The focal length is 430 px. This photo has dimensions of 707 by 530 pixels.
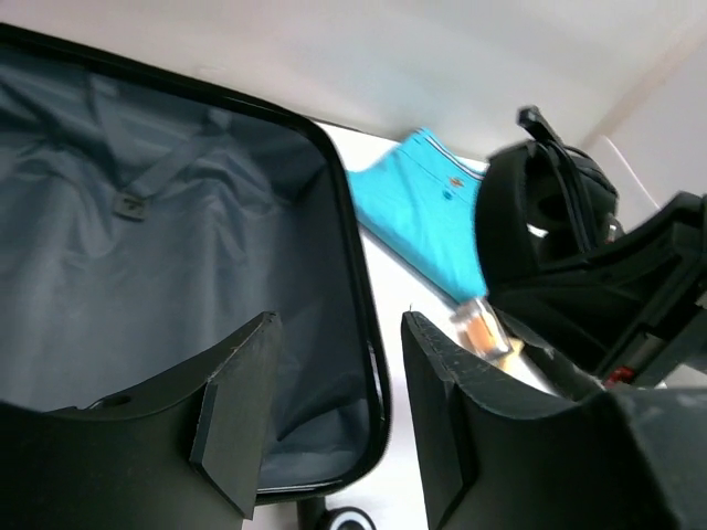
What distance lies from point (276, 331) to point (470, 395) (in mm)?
82

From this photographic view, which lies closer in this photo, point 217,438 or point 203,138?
point 217,438

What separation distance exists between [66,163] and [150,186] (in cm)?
7.9

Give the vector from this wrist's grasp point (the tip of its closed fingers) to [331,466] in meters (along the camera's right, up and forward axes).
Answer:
(-0.012, -0.127, 0.167)

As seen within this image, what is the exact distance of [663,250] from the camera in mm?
210

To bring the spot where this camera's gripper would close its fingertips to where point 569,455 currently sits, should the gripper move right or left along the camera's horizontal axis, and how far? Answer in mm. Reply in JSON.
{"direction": "right", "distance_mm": 25}

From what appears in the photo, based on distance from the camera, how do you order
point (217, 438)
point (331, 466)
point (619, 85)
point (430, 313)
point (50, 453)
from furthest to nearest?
point (619, 85) → point (430, 313) → point (331, 466) → point (217, 438) → point (50, 453)

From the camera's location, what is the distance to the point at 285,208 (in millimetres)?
549

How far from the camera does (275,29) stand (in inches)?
23.25

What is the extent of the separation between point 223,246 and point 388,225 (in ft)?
0.778

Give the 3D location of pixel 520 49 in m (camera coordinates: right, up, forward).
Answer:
(0.274, 0.371, 0.715)

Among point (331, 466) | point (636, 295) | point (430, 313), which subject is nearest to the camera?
point (636, 295)

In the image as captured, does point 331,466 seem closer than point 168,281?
Yes

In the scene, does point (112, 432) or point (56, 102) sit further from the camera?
point (56, 102)

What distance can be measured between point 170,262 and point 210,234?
2.07 inches

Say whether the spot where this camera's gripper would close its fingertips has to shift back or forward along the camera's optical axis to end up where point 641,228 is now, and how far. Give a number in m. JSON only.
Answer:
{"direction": "forward", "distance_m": 0.085}

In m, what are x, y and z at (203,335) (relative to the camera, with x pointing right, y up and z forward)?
(-0.145, -0.061, 0.410)

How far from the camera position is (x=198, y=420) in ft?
0.243

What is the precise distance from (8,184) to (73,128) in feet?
0.264

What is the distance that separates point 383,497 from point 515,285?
0.882 feet

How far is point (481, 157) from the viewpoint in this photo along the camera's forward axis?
90.0 centimetres

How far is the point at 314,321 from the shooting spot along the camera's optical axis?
0.444 m

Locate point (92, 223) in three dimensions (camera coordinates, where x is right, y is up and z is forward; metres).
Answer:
(-0.261, 0.047, 0.422)

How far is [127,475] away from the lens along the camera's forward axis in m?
0.056

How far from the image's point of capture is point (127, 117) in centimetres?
44.9

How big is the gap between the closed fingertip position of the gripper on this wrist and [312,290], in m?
0.314

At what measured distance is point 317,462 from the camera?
316mm
